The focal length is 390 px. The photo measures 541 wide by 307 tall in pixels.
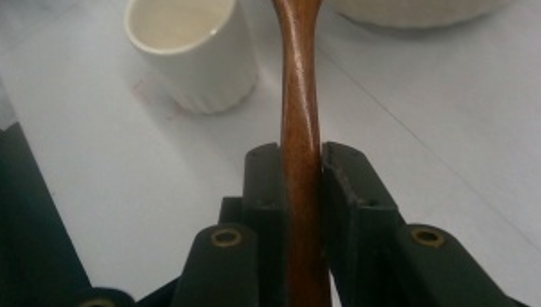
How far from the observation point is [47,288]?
0.300 meters

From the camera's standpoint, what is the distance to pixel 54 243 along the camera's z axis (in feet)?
1.050

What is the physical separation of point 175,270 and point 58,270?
0.483 ft

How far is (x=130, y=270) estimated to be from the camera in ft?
0.738

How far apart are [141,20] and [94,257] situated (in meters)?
0.142

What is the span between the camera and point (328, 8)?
274 mm

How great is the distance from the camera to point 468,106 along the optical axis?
0.226 metres

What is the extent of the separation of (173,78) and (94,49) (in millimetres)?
128

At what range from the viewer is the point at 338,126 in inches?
9.30

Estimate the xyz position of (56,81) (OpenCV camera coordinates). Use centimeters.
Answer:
(-16.3, -5.5, 29.5)

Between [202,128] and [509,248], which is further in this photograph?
[202,128]

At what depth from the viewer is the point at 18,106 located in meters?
0.291

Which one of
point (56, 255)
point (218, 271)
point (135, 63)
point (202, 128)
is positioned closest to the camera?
point (218, 271)

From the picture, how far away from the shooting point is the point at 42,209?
33.7cm

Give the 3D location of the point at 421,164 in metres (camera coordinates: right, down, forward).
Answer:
(0.084, 0.006, 0.218)

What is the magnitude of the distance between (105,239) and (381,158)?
17.1 cm

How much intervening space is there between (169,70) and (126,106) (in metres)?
0.082

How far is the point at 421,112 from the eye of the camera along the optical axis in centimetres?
23.0

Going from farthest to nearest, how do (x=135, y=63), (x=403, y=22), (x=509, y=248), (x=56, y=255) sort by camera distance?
(x=56, y=255), (x=135, y=63), (x=403, y=22), (x=509, y=248)

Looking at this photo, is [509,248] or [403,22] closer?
[509,248]

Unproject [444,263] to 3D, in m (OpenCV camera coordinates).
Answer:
(0.028, 0.017, 0.062)

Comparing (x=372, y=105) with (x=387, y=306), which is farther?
(x=372, y=105)

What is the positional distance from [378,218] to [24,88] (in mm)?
314
